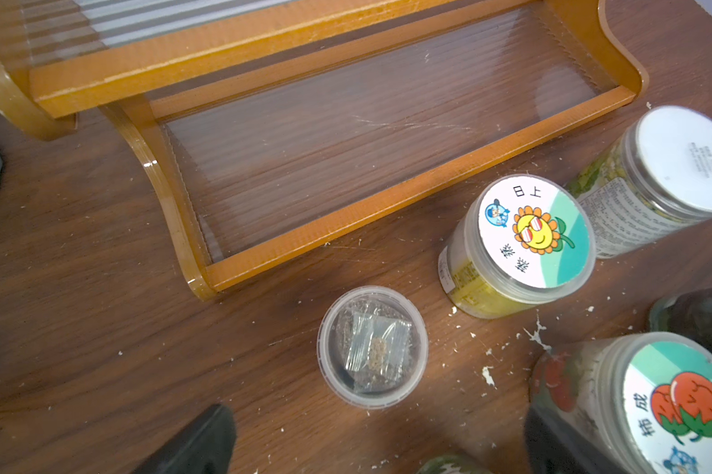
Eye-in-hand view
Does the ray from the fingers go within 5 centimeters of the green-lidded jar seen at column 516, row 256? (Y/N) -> N
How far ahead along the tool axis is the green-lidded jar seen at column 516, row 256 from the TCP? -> It's 10.6 centimeters.
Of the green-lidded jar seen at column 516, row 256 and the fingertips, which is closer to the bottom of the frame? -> The fingertips are closer to the bottom edge than the green-lidded jar seen at column 516, row 256.
